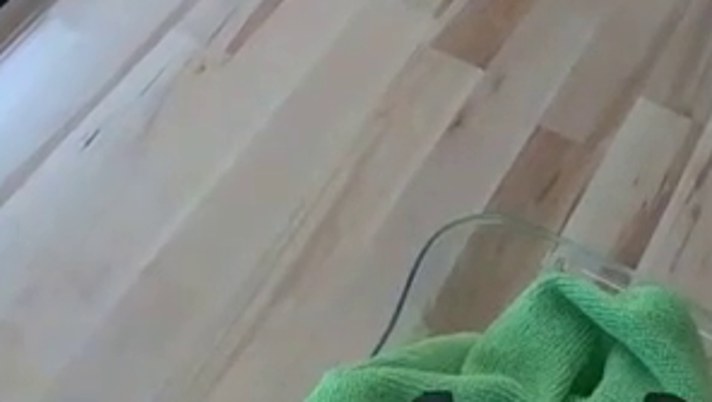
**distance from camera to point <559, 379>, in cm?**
27.4 cm

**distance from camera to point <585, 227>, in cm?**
41.5 cm

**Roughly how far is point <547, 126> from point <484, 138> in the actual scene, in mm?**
38 mm

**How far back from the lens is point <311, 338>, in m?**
0.394 m

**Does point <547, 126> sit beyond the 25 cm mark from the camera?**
yep

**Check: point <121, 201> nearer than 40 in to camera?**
yep

